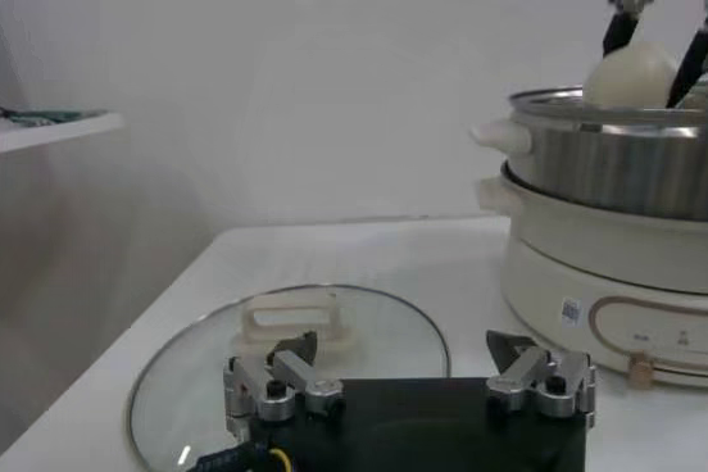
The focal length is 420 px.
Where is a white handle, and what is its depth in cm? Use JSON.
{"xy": [500, 135], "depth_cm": 37.3}
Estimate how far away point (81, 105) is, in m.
0.674
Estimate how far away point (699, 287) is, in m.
0.299
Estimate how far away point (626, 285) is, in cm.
32.2
